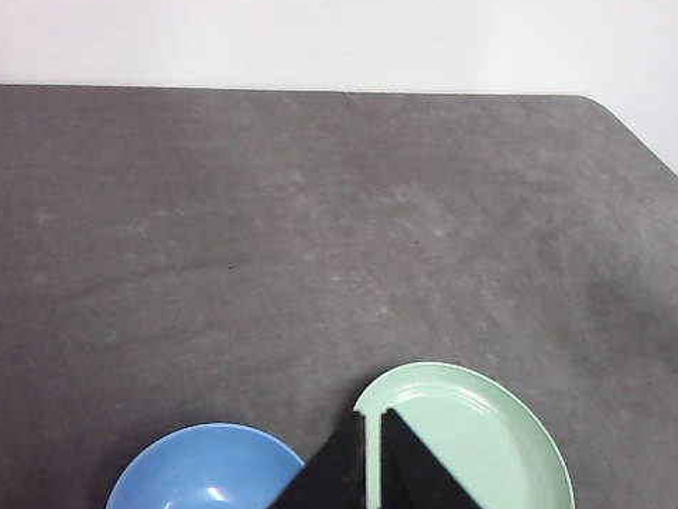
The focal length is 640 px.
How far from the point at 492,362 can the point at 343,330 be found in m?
0.16

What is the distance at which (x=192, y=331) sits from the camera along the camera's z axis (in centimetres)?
55.7

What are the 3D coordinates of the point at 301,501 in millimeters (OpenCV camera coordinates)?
(-5, 34, 87)

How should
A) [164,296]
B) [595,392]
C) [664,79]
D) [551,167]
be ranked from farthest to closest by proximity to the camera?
[664,79], [551,167], [595,392], [164,296]

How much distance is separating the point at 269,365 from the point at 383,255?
0.21 meters

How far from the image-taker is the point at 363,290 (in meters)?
0.66

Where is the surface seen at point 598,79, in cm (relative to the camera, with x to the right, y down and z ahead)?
(47.4, -31.9, 116.4)

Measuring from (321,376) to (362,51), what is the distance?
1.631ft

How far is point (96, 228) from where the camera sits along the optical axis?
1.989 feet

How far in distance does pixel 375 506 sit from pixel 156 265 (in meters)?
0.29

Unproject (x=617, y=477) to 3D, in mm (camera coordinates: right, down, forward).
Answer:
(261, 209, 584)

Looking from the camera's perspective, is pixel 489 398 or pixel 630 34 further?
pixel 630 34

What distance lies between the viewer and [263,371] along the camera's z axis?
55.0cm

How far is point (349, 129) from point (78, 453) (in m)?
0.54

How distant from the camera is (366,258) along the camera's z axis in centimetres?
69.2

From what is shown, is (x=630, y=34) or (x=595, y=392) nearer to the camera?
(x=595, y=392)

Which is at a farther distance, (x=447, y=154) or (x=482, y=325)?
(x=447, y=154)

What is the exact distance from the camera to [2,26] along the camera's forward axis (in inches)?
25.59

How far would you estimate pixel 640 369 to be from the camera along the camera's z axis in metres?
0.70

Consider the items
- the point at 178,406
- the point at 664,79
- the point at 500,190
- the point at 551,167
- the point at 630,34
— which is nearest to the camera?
the point at 178,406

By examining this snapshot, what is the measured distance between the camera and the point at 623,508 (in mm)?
561

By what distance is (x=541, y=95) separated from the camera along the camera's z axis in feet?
3.71

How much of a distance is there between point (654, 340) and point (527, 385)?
22.0cm
